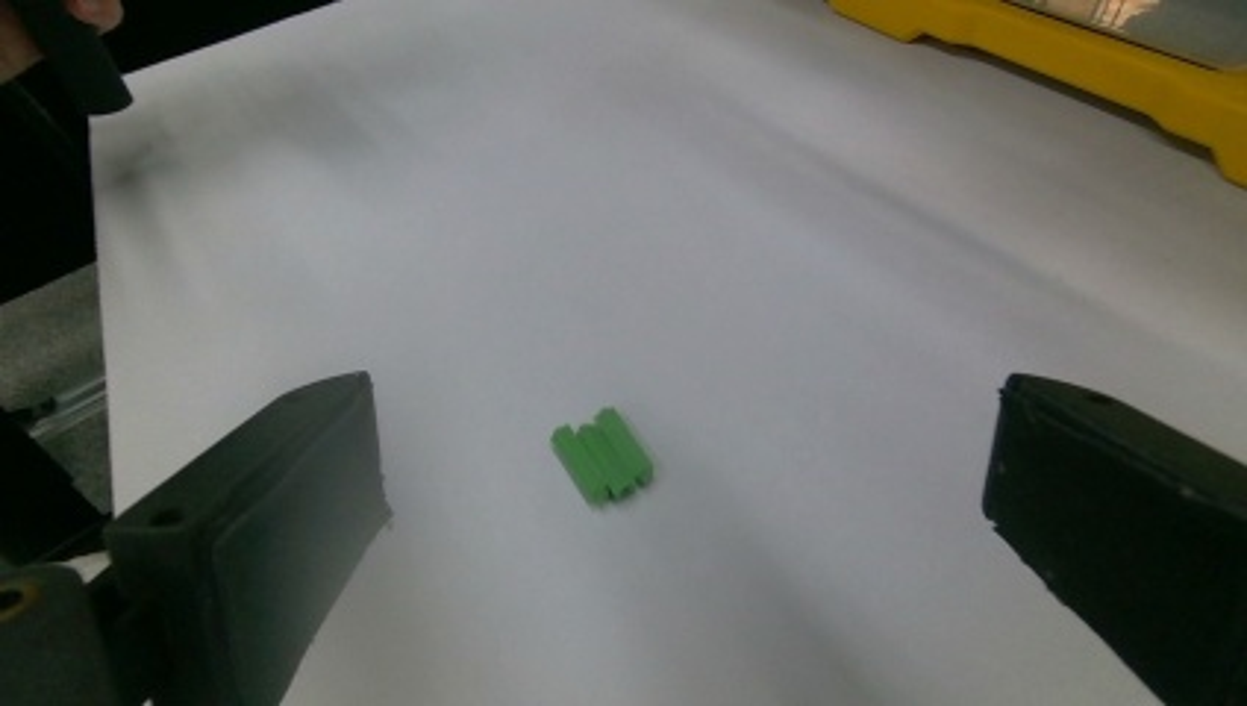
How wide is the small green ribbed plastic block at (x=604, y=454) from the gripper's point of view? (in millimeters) About 21 mm
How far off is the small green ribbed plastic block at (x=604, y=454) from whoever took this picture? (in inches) About 7.3 in
